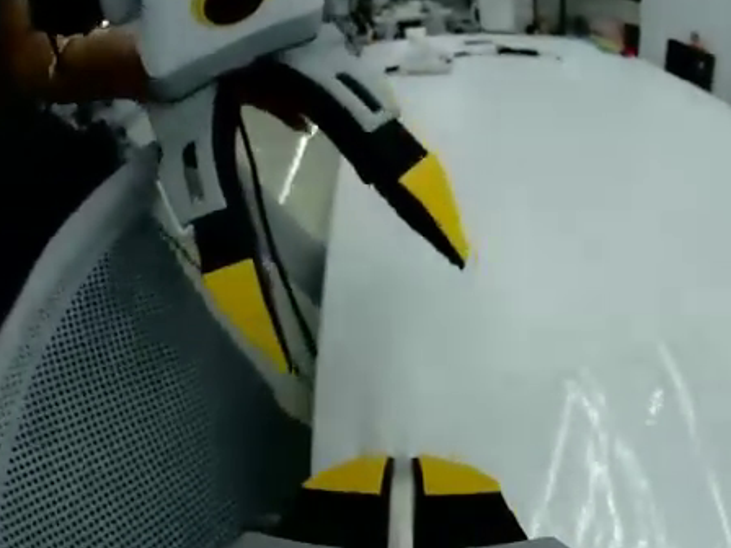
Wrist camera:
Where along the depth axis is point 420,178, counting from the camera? 137 mm
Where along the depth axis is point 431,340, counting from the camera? 220 mm
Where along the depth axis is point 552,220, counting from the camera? 278 mm
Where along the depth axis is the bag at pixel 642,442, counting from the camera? 134 mm
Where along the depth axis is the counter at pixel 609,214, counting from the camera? 270 mm
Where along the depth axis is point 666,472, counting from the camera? 115 mm
